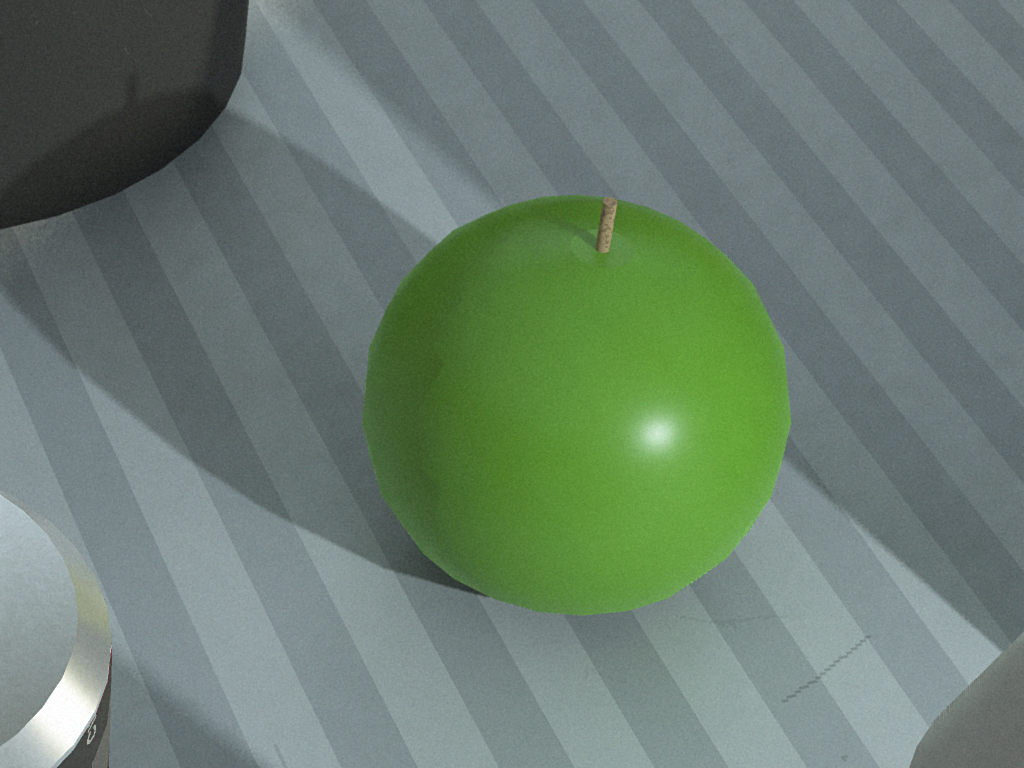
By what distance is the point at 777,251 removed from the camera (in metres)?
0.606

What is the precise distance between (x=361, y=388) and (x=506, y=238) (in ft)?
0.269

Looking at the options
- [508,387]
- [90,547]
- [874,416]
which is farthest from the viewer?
[874,416]

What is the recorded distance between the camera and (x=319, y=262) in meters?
0.585

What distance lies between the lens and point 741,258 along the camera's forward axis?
603 millimetres

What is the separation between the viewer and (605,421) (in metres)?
0.464

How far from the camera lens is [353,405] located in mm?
550

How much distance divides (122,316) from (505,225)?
0.361ft

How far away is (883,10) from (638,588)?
254mm

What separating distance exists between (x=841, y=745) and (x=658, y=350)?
3.24 inches

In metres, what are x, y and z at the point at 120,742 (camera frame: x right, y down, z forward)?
(-0.067, 0.062, 0.475)

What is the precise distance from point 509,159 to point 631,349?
0.533 feet

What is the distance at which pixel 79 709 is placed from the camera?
1.047 ft

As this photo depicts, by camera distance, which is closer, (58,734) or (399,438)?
(58,734)

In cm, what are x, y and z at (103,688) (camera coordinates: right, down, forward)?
(-4.8, 3.6, 32.4)

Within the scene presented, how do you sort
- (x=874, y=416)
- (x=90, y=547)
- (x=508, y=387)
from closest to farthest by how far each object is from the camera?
(x=508, y=387) < (x=90, y=547) < (x=874, y=416)

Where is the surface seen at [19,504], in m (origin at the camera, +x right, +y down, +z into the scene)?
(-0.061, 0.015, 0.343)

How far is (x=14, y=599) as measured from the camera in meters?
0.328

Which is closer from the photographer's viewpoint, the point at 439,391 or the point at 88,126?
the point at 439,391

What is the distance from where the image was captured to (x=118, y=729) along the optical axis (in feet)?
1.565

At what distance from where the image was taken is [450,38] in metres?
0.657

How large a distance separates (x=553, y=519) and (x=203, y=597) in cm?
7.4

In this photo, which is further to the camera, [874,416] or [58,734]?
[874,416]
